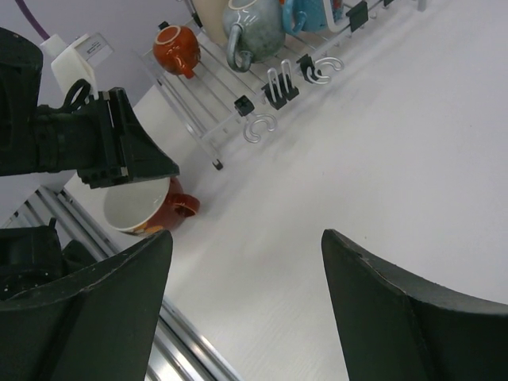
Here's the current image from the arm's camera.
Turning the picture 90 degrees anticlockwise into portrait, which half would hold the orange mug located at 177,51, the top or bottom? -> Bottom.
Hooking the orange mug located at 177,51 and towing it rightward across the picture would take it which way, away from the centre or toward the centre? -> Toward the centre.
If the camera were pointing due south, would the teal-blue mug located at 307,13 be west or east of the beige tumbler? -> West.
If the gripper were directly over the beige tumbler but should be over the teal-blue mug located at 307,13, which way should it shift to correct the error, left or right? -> Right.
